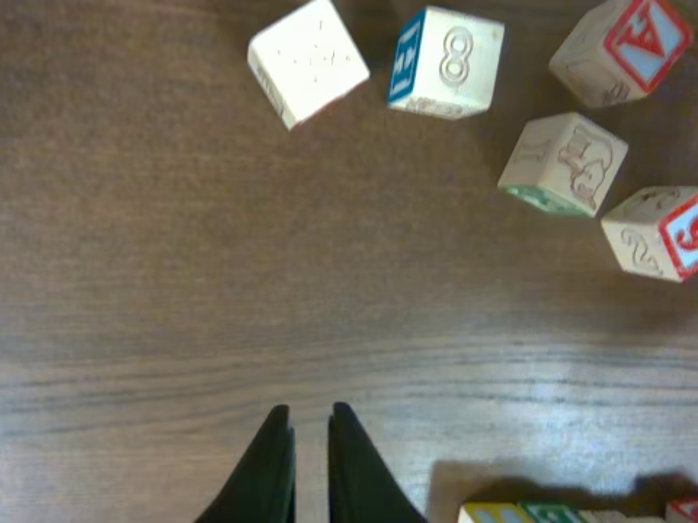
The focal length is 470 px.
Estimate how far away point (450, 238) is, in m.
0.21
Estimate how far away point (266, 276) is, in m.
0.20
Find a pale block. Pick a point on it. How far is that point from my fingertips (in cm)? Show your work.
Where the fingertips would meet: pixel (310, 429), depth ≈ 9.5 cm
Pale block: pixel (448, 51), depth ≈ 16.7 cm
Ahead = object depth − fingertip depth = 16.7 − 9.5 = 7.2 cm
Right of the fingertips ≈ 4.8 cm
Down from the fingertips ≈ -10.9 cm
Straight-line distance = √(ahead² + right² + down²) = √(7.2² + 4.8² + (-10.9)²) = 13.9 cm
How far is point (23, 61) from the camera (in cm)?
17.2
